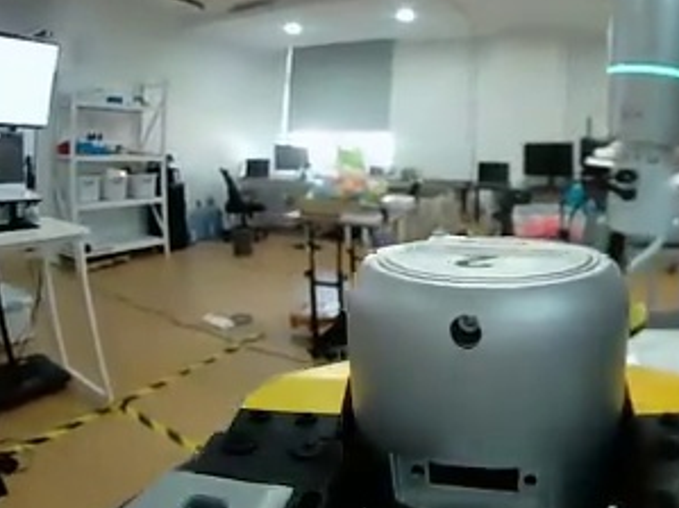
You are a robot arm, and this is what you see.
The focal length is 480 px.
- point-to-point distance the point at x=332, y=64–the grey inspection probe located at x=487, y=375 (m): 5.63
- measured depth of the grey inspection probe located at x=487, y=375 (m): 0.07
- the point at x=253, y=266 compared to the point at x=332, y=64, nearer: point at x=253, y=266
